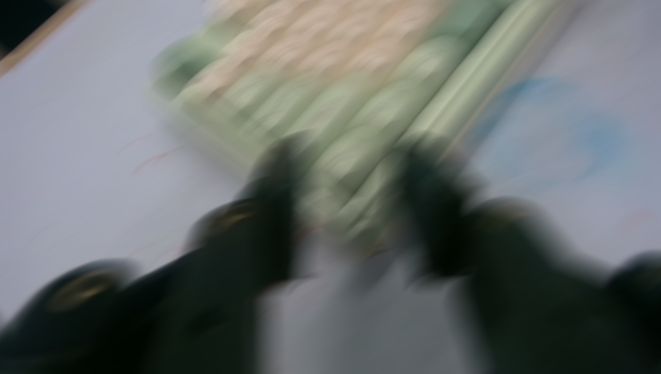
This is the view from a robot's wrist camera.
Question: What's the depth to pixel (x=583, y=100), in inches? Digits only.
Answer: 5.1

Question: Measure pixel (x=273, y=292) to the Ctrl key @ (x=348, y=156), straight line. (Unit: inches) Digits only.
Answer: 2.4

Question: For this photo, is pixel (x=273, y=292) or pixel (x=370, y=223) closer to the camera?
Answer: pixel (x=370, y=223)

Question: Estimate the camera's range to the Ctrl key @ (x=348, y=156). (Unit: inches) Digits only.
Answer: 4.5

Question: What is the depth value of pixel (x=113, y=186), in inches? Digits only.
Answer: 7.4

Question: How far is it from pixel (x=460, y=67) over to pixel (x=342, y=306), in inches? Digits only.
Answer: 4.0

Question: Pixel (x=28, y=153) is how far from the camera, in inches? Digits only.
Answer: 9.0

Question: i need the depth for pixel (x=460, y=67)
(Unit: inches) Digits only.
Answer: 5.1

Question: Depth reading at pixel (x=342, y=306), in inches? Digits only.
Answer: 4.8

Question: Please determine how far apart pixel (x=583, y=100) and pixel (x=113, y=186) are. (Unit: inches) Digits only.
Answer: 9.1

